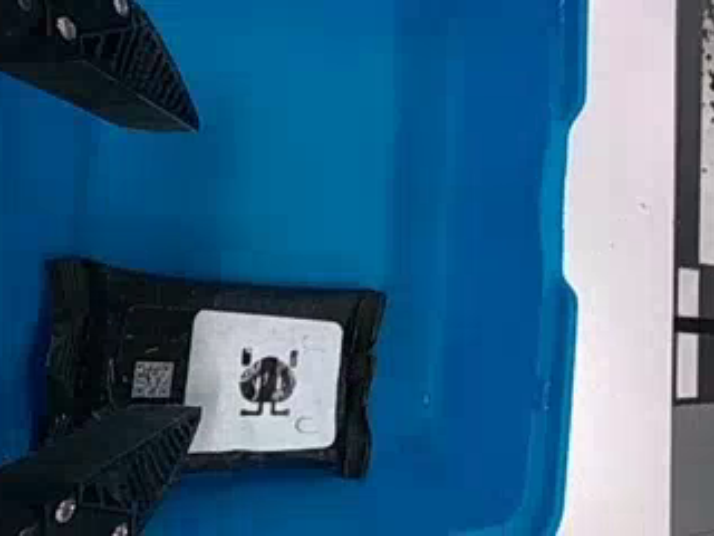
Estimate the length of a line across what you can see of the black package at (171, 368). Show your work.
Physical size ≈ 13.1 cm
Opposite edges: (49, 355), (368, 390)
Size in pixels = √((368 − 49)² + (390 − 355)²) = 321 px
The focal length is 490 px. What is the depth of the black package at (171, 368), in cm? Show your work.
Depth = focal length × physical size ÷ size in pixels = 490 × 13.1 ÷ 321 = 20.0 cm
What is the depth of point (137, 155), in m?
0.212
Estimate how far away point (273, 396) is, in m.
0.203
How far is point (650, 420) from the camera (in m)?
0.349
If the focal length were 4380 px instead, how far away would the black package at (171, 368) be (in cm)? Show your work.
Depth = focal length × physical size ÷ size in pixels = 4380 × 13.1 ÷ 321 = 178.7 cm
